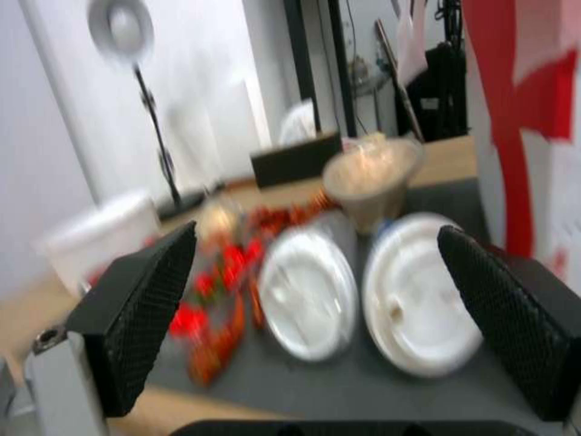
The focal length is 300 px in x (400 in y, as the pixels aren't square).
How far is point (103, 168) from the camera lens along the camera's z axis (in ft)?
4.179

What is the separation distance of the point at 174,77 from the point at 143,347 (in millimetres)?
1042

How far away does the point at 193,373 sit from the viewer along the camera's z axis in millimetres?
284

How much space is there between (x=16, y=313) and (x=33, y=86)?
0.758 metres

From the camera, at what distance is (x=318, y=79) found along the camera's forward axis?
1095mm

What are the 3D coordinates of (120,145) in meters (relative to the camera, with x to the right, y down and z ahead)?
(-0.692, -0.227, 1.185)

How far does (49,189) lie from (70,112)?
0.867 feet

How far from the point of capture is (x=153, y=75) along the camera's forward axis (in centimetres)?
101.7

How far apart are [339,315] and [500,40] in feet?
0.618

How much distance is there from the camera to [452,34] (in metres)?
1.791

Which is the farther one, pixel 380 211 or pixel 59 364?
pixel 380 211

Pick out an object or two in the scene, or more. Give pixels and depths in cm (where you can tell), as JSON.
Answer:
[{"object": "takeout bag", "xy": [527, 120], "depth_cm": 16.9}, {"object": "drink cups", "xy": [367, 291]}]

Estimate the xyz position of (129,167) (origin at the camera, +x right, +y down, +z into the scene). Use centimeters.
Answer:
(-66.5, -16.1, 120.4)

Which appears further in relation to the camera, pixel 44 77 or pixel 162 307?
pixel 44 77

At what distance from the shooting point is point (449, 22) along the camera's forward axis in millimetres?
1779

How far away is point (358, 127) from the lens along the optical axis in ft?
5.698

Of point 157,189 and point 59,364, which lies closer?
point 59,364

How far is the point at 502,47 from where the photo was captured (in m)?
0.188
